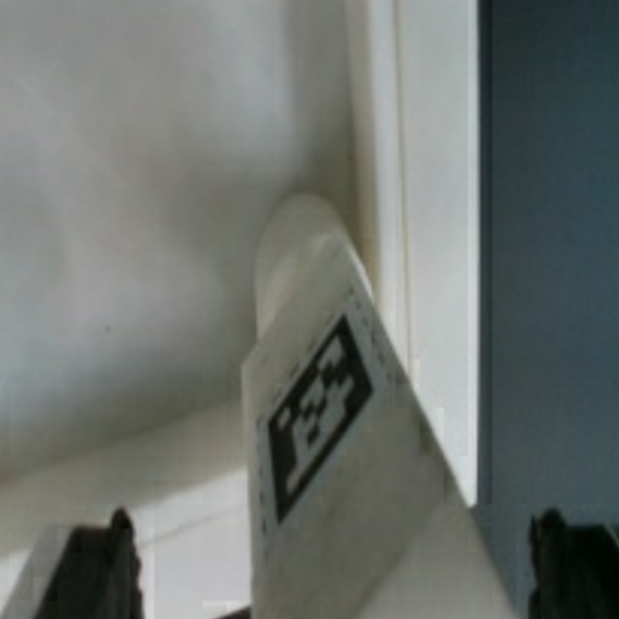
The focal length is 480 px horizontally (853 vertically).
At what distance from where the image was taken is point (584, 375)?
189mm

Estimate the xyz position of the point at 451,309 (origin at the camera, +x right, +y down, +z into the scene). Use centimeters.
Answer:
(4.1, 0.0, 13.8)

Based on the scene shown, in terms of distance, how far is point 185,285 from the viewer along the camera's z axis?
15.1 centimetres

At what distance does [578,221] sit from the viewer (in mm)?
175

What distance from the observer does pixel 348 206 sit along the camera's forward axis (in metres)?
0.154

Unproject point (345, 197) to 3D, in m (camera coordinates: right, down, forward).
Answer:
(0.012, -0.020, 0.153)

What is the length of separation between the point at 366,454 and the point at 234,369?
3.60 inches

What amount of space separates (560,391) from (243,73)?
0.457 feet

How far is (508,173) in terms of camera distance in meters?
0.166

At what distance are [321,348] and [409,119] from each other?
0.153 ft

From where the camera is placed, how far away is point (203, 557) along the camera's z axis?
0.142m

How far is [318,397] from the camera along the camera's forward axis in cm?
9.0

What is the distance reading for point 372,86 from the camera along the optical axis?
4.76 inches

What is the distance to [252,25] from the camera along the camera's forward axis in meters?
0.138

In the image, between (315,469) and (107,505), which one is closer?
(315,469)

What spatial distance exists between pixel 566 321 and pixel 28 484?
191 millimetres

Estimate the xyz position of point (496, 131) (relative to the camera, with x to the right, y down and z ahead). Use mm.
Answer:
(63, -34, 161)

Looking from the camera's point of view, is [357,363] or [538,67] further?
[538,67]

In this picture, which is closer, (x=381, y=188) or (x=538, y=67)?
(x=381, y=188)

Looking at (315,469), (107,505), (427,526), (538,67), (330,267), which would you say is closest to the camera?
(427,526)

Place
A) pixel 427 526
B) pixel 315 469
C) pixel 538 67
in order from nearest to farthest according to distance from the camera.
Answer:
1. pixel 427 526
2. pixel 315 469
3. pixel 538 67
